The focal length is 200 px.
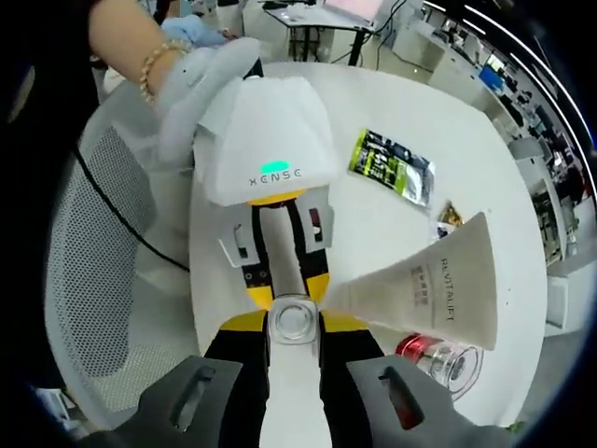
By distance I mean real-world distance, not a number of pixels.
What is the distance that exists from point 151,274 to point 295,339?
0.236m

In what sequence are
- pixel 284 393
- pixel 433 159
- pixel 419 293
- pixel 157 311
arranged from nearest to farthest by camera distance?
pixel 419 293 → pixel 284 393 → pixel 157 311 → pixel 433 159

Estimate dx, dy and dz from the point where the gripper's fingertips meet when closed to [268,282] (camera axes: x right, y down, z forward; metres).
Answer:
(-0.033, -0.009, 0.030)

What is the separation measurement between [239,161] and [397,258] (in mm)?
249

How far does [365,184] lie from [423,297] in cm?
21.7

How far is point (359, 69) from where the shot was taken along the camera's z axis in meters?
0.420

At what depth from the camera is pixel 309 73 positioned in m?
0.384

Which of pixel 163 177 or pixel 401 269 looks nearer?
pixel 401 269

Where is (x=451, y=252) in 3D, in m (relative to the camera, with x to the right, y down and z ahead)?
(0.075, 0.013, 0.073)

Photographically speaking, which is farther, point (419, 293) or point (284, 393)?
point (284, 393)

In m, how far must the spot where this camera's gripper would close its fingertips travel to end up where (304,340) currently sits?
0.027

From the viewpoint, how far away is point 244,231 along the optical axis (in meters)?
0.143

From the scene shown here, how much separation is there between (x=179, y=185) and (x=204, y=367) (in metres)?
0.280

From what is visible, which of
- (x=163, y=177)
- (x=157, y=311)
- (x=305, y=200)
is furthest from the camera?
(x=163, y=177)

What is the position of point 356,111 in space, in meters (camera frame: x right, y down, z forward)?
(0.125, -0.231, 0.338)

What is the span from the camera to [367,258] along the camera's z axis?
24.1 centimetres

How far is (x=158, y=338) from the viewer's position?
0.619ft

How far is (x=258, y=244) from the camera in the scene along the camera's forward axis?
15.2cm

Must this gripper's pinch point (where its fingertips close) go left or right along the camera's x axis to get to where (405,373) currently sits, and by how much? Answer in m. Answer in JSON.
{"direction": "right", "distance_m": 0.026}

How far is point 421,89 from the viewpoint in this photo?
43.1 centimetres

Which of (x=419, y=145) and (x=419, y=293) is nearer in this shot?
(x=419, y=293)

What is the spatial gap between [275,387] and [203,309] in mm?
131

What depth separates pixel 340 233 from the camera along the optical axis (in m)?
0.249

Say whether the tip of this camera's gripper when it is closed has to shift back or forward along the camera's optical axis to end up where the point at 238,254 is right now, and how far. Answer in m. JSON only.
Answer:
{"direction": "forward", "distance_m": 0.019}

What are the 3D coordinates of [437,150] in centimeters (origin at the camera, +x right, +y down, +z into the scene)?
(30.8, -16.3, 32.6)

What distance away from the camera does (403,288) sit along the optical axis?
10.7 cm
